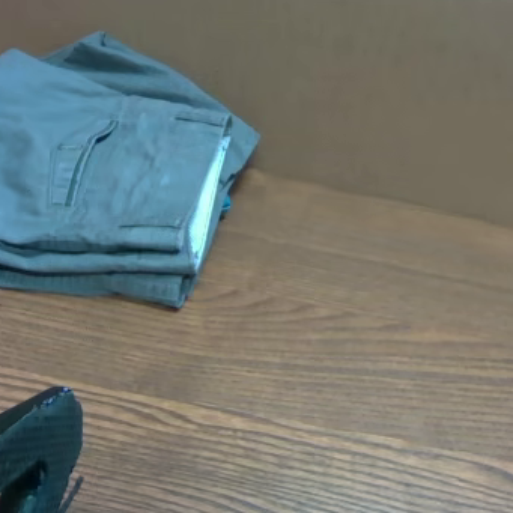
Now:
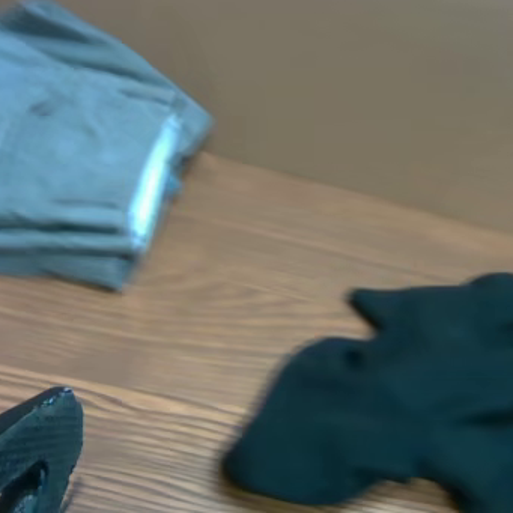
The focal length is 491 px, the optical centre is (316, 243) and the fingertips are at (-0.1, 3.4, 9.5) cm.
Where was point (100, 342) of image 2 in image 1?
[162, 358]
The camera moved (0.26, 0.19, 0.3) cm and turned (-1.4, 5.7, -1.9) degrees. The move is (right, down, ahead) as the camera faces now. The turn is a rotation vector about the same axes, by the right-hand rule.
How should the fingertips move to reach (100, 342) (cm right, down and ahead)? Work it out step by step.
Match in image 1: (162, 358)
Lens distortion: small
With the camera's turn undone = (162, 358) rotated by (1.4, -5.7, 1.9) degrees = (104, 343)
Shift in x = 104 - 100 = 4 px, too small to triangulate
Depth by eye ≈ 30.8 cm
Right of the camera ≈ -13.7 cm
Down from the camera ≈ 6.2 cm
From the fingertips = (right, down, depth) - fingertips = (-13.7, 6.2, 30.8) - (-0.1, 3.4, 9.5) = (-13.6, 2.8, 21.3) cm
Between the fingers? no
